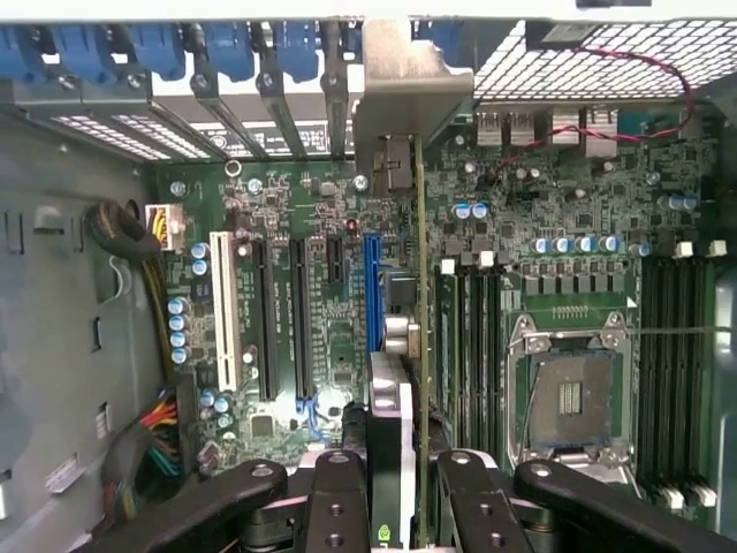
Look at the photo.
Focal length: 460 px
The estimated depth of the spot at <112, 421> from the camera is 203mm.
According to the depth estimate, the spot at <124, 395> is 216mm from the camera.
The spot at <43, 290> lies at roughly 162mm from the camera.
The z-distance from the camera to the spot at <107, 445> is 200mm.
